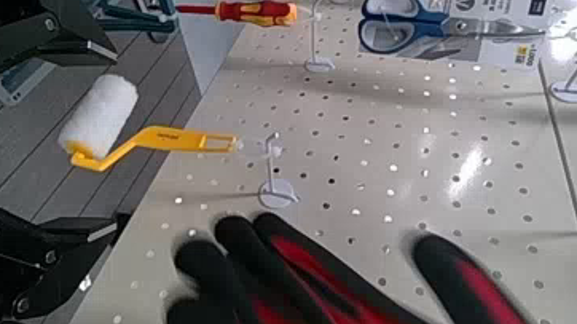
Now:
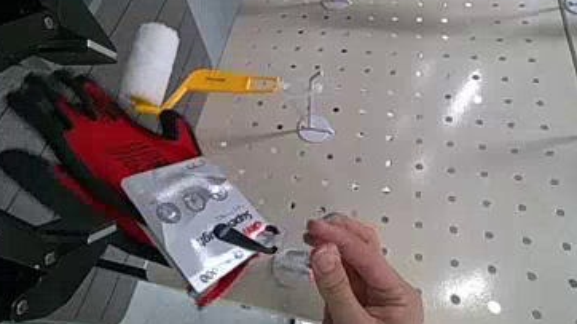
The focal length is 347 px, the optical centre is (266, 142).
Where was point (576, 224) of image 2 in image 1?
out of view
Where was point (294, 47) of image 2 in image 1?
[270, 105]
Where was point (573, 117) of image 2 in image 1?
[559, 211]
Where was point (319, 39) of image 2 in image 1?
[297, 100]
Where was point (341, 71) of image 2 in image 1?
[315, 135]
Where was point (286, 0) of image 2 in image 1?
[270, 60]
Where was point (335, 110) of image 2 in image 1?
[302, 176]
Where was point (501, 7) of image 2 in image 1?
[484, 86]
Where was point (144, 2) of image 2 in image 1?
[140, 50]
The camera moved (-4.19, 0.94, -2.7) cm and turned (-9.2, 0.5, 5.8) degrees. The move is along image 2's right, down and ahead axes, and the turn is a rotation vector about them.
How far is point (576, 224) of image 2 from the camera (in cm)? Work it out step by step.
In image 1: out of view, so can't triangulate
Depth by eye ≈ 29.0 cm
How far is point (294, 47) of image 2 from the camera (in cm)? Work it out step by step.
In image 1: (270, 105)
Lens distortion: small
With the camera's turn undone = (270, 105) rotated by (9.2, -0.5, -5.8) degrees = (260, 47)
Disparity in x = 260 - 294 = -34 px
Pixels from centre = 260 - 266 = -6 px
Depth = (focal length × move right - pixels from centre × move ahead) / disparity = (347 × (-4.19) - (-6) × (-2.7)) / (-34) = (-1453.93 - 16.2) / (-34) = -1470.13 / (-34) = 43.2 cm
